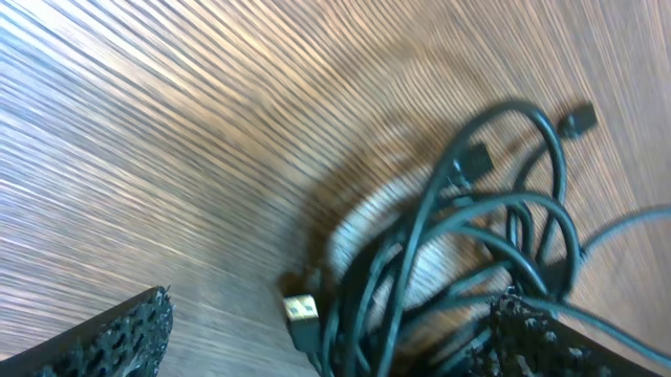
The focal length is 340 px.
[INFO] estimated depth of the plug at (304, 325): 5 inches
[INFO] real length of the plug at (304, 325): 1 inch
